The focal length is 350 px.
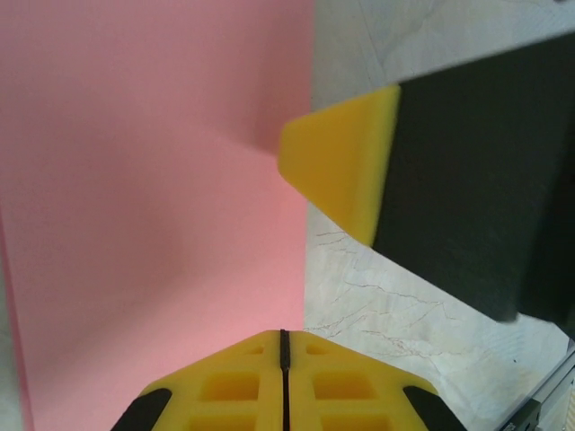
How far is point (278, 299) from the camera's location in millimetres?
142

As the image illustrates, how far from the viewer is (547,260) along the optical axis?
6.8 cm

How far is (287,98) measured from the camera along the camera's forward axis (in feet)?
0.427

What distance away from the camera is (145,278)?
10.7 cm

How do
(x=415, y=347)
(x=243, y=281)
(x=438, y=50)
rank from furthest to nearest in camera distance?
(x=415, y=347) → (x=438, y=50) → (x=243, y=281)

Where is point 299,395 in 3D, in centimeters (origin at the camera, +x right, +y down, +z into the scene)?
(0.3, 3.1, 6.0)

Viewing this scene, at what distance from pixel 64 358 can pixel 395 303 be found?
16.0 cm

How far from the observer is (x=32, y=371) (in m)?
0.092

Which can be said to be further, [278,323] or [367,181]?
[278,323]

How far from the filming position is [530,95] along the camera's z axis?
0.061 metres

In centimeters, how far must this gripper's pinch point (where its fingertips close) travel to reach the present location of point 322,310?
7.0

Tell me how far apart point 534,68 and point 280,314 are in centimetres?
11.5

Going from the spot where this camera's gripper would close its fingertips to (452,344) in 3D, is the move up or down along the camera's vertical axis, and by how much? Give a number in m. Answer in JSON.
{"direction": "down", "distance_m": 0.058}

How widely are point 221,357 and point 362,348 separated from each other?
130 millimetres

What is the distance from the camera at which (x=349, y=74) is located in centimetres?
14.8

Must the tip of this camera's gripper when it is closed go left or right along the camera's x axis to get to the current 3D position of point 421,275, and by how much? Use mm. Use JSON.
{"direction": "right", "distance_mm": 29}

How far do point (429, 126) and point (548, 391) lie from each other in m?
0.562

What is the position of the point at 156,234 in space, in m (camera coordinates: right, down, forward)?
(-0.038, 0.006, 0.107)

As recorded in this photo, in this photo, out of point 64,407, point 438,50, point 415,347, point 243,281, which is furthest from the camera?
point 415,347

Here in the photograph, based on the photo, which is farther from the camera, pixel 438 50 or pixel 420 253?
pixel 438 50

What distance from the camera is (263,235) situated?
0.133 metres

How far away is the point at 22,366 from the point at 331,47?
14.6 cm

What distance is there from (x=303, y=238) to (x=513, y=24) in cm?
22.6

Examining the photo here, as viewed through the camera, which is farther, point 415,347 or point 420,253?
point 415,347

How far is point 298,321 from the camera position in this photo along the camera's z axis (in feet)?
0.496

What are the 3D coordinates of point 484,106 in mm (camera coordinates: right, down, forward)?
(37, -20, 64)

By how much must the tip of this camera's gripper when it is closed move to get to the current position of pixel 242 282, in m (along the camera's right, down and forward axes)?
(-0.016, -0.011, 0.037)
